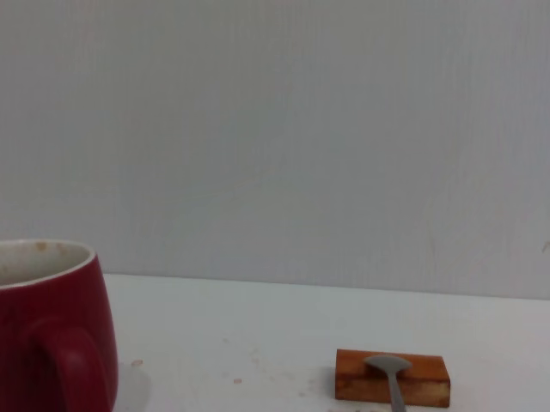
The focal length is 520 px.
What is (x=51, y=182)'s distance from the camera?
0.475m

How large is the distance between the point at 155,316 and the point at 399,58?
27.2 centimetres

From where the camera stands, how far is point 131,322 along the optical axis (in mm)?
385

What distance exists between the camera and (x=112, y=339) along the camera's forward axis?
0.252 metres

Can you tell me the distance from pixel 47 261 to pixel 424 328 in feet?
0.840

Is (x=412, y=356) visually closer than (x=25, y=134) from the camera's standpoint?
Yes

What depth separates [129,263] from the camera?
0.487 meters

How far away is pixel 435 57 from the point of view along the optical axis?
399 millimetres

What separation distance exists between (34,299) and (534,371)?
0.282 metres

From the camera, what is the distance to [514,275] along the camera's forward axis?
434 millimetres

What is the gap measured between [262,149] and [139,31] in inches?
5.41

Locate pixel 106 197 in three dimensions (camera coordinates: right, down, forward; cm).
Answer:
(-15.7, -0.8, 47.1)

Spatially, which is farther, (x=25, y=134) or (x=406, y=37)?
(x=25, y=134)

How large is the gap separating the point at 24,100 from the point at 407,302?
1.213 feet

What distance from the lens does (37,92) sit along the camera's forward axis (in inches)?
17.85

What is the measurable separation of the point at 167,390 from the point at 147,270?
20.5 cm

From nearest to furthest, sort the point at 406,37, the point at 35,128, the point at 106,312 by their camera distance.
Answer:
the point at 106,312 → the point at 406,37 → the point at 35,128

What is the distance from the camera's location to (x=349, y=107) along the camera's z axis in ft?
1.373

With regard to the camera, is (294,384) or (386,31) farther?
(386,31)

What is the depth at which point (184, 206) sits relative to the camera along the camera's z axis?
0.463 m

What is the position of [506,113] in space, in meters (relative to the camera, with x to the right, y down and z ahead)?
(0.173, -0.072, 0.403)

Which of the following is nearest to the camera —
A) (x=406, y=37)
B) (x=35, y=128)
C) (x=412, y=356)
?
(x=412, y=356)

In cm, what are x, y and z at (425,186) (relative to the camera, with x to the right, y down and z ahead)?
(11.8, -1.7, 42.7)
